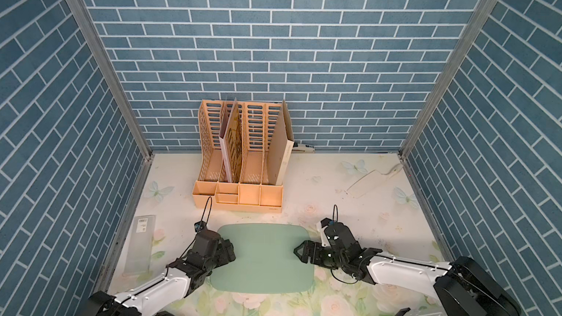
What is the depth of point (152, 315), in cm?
51.7
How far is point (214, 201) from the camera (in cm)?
100.2
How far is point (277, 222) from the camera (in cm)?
100.6
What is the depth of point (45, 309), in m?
0.69
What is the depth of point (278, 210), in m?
1.02
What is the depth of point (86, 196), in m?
0.85
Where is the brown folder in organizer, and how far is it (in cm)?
(231, 155), 95.6 cm
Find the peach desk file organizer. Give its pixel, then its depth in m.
(242, 158), 1.061 m
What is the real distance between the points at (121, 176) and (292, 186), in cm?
67.7
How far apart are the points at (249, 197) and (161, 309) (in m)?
0.56
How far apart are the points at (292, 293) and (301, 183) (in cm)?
44.4
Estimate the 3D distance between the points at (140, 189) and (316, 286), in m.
0.79
